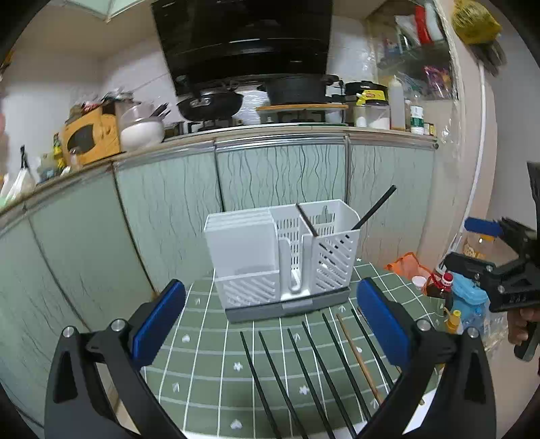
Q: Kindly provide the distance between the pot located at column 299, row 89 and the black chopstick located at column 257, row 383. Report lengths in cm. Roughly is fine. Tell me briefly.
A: Looks like 97 cm.
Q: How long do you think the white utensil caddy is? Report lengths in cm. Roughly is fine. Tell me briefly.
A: About 24 cm, I think.
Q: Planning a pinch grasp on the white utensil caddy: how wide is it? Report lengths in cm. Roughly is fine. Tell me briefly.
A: 17 cm or so.
